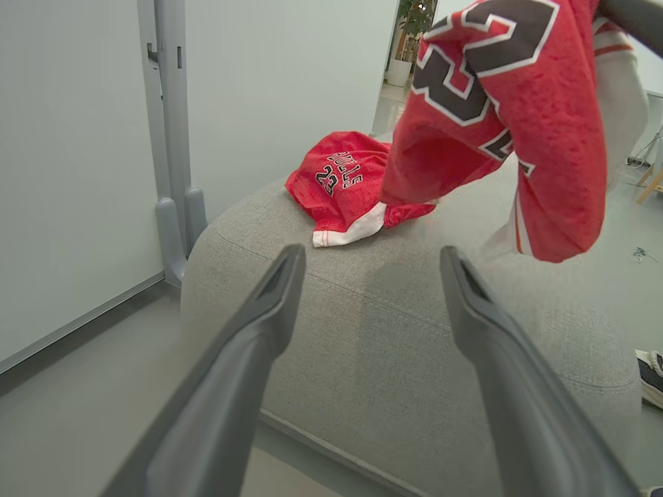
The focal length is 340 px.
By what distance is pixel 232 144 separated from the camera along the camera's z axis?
762 mm

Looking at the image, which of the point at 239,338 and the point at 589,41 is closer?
the point at 239,338

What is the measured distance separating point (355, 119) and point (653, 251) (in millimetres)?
1623

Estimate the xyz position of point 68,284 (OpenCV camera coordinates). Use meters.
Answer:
(-0.412, 0.056, 0.554)

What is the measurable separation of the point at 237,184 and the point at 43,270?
413mm

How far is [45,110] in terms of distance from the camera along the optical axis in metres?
0.438

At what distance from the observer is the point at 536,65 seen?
0.150 meters

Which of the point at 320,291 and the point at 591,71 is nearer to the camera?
the point at 591,71

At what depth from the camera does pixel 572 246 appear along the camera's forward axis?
0.190 meters

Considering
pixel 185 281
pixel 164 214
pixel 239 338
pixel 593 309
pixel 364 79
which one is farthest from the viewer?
pixel 364 79

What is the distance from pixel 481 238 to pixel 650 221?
7.575 ft

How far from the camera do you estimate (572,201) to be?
0.564 feet

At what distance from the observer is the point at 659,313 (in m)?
1.081

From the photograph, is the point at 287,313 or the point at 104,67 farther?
the point at 104,67

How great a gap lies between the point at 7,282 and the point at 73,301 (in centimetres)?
10.6

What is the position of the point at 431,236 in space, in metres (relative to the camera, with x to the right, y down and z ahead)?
(0.125, -0.016, 0.409)

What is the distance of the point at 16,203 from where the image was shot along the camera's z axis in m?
0.449

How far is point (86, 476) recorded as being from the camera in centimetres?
46.5

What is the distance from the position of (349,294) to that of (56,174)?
1.449 ft

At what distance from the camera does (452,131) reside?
0.187 metres

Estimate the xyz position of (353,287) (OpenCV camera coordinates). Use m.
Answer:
(0.024, 0.041, 0.357)

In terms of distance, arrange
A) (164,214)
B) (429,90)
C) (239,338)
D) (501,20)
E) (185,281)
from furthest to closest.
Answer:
(164,214) > (185,281) > (429,90) > (501,20) > (239,338)

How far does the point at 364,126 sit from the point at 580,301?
45.87 inches
